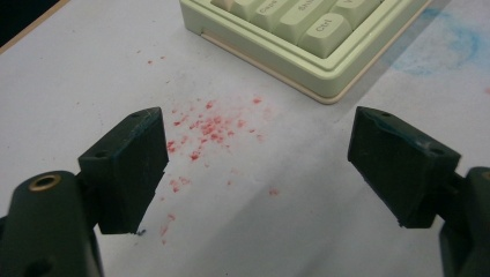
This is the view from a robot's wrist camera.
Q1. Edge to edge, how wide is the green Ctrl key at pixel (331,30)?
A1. Probably around 0.022 metres.

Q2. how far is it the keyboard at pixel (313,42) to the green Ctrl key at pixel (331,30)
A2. I'd say 0.010 metres.

